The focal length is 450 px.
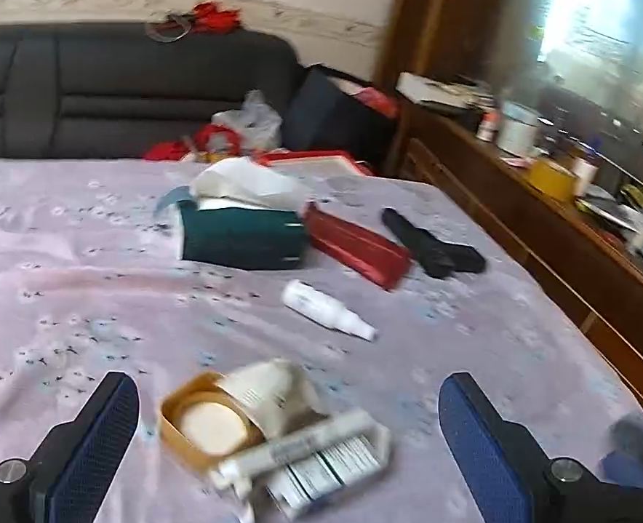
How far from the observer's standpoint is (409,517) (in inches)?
11.78

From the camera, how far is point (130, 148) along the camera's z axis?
52.08 inches

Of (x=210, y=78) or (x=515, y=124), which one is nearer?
(x=515, y=124)

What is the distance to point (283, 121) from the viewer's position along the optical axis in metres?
1.392

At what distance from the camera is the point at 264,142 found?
1.315 m

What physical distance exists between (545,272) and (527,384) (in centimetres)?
43.5

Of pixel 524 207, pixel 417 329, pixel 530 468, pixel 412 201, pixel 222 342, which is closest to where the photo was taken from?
pixel 530 468

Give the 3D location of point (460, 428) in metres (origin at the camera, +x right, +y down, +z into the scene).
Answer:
(0.036, 0.043, 0.106)

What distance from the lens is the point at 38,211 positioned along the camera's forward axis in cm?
48.9

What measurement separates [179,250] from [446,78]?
46.23 inches

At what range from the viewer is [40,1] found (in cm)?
117.3

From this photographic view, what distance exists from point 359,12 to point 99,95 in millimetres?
1068

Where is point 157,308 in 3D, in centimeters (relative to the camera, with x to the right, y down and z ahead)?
(-16.1, 4.7, 41.9)

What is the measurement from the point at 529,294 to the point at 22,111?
1.451 metres

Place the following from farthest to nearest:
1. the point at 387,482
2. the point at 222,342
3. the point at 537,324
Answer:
the point at 537,324, the point at 222,342, the point at 387,482

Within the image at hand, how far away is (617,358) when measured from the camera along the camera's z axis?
2.192ft

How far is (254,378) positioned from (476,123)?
0.979m

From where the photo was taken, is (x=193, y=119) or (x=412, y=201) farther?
(x=193, y=119)

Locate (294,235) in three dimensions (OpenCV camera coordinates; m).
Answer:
(-0.030, -0.030, 0.507)

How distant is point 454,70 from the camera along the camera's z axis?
131.3 centimetres

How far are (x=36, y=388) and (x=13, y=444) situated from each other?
0.058 metres

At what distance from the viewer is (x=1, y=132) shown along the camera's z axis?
3.655 feet

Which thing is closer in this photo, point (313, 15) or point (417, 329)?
point (417, 329)
